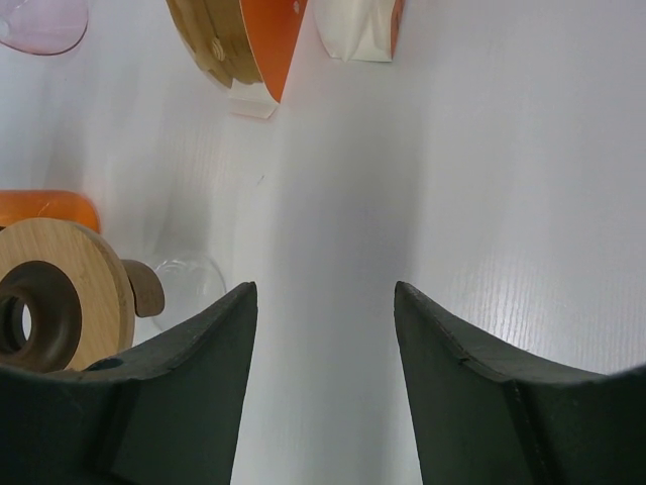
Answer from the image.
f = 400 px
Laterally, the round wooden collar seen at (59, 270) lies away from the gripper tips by 6.0 inches left.
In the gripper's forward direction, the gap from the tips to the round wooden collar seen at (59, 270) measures 1.9 inches.
